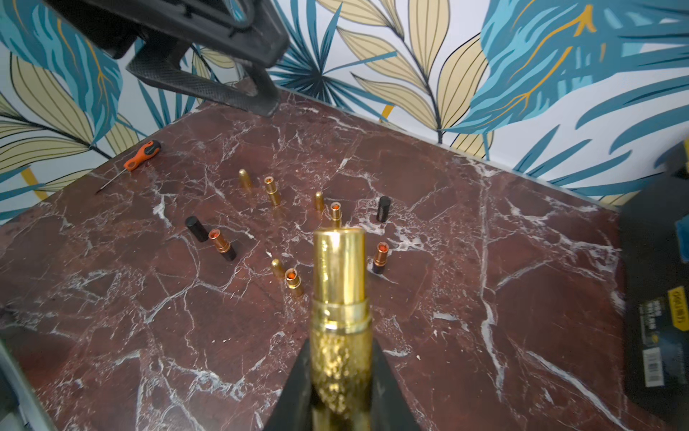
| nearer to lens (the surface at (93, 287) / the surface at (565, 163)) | the surface at (93, 287) |
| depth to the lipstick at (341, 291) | 71 mm |
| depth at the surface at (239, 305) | 363 mm |
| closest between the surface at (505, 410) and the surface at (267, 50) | the surface at (267, 50) |
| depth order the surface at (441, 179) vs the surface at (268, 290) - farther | the surface at (441, 179) |
